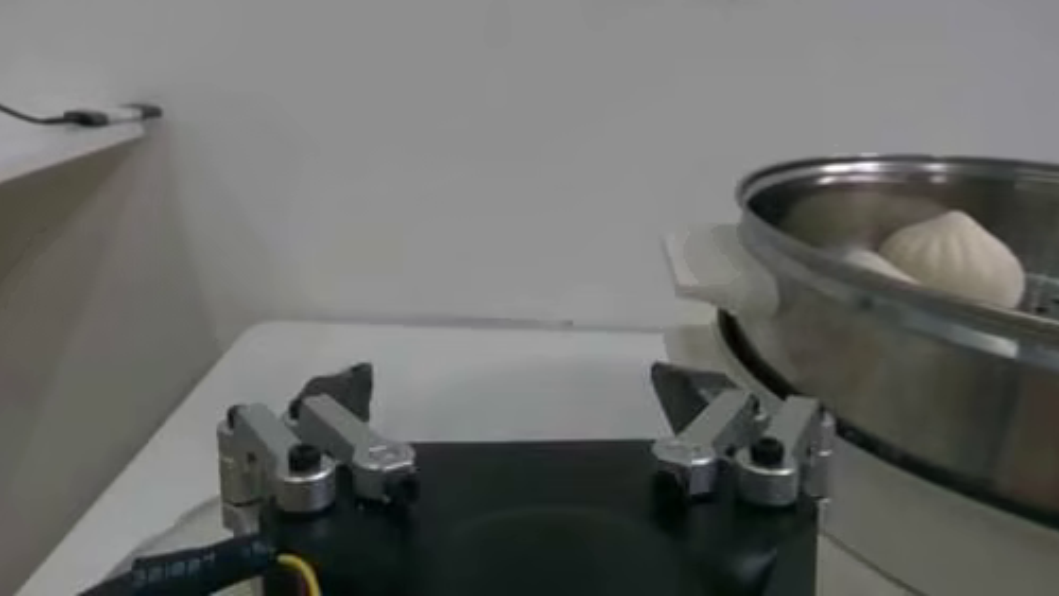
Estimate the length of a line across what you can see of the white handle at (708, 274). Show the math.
Real span ≈ 4.1 cm
Endpoints: (674, 279), (762, 268)
Span in pixels = √((762 − 674)² + (279 − 268)²) = 89 px
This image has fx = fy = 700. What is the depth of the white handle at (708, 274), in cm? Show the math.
Depth = focal length × real span ÷ span in pixels = 700 × 4.1 ÷ 89 = 32.2 cm
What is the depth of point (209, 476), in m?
0.495
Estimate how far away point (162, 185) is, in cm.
71.8
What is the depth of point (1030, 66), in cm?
60.0
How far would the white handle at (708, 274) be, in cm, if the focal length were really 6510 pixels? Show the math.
Depth = focal length × real span ÷ span in pixels = 6510 × 4.1 ÷ 89 = 299.9 cm
